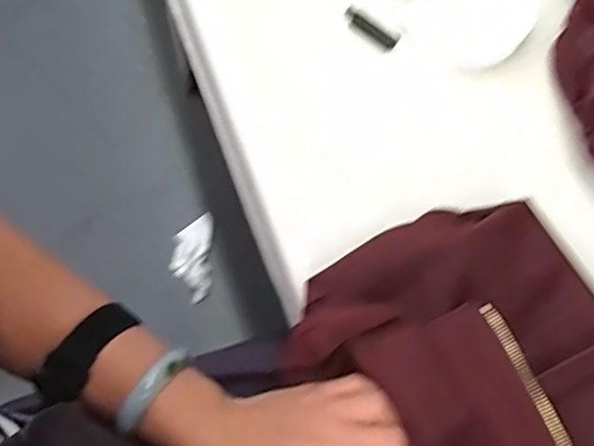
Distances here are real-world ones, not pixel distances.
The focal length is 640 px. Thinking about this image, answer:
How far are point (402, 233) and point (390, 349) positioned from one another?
0.08 metres

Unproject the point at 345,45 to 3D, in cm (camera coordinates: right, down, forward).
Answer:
(4.0, -14.7, 53.3)

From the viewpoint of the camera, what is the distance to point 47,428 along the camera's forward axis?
24.8 centimetres

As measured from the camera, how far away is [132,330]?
0.41 meters

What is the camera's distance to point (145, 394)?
1.271 feet

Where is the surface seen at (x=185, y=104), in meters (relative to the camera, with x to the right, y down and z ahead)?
(-0.250, -0.266, 1.457)

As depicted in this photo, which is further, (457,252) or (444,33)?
(444,33)

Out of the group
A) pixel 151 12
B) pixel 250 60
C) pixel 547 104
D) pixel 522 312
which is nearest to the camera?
pixel 522 312

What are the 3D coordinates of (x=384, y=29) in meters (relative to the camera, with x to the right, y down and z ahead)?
(0.072, -0.158, 0.527)

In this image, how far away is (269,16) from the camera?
55.6 centimetres

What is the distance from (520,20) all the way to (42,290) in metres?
0.42

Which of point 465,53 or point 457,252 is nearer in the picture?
point 457,252

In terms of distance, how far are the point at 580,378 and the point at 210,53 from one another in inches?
15.85

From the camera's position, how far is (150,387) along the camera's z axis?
0.39 m

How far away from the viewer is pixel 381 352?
389 mm

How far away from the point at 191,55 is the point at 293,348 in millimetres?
324

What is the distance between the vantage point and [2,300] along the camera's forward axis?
15.12 inches

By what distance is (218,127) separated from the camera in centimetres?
58.7

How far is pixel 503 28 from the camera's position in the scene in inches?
20.83

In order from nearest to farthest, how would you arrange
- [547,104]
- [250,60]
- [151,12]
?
[547,104] → [250,60] → [151,12]

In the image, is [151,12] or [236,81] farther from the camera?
[151,12]

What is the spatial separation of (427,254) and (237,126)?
23.0cm

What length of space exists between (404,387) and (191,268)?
0.84 metres
